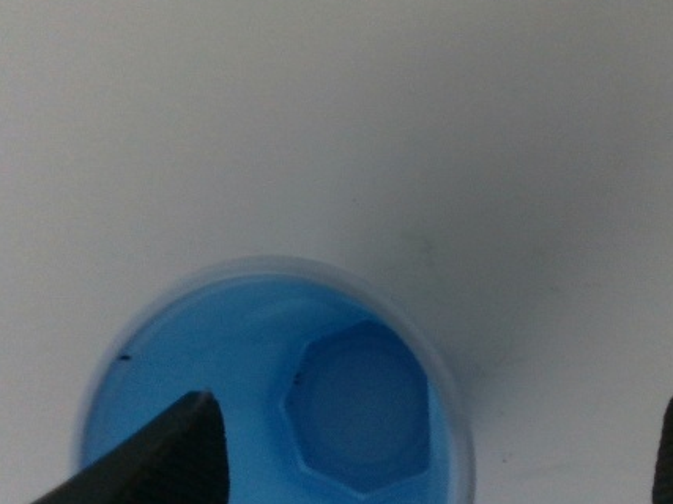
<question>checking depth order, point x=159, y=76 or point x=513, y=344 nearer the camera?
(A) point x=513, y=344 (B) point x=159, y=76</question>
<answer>(A) point x=513, y=344</answer>
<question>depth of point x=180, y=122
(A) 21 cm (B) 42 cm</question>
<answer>(A) 21 cm</answer>
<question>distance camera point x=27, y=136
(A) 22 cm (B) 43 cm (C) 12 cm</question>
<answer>(A) 22 cm</answer>
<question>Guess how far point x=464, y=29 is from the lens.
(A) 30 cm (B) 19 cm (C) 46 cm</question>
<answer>(B) 19 cm</answer>
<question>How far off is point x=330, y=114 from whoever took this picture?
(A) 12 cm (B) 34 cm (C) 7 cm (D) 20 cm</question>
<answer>(D) 20 cm</answer>
